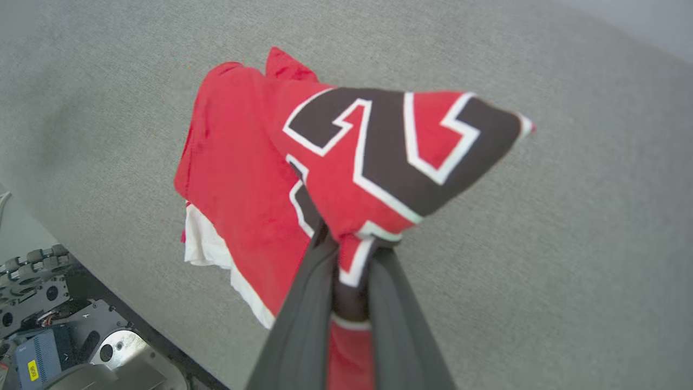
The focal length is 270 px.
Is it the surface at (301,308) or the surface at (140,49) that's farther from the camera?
the surface at (140,49)
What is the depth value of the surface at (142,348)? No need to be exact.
0.43 m
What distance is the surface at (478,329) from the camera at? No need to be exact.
0.20 m
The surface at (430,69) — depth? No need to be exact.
0.25 m
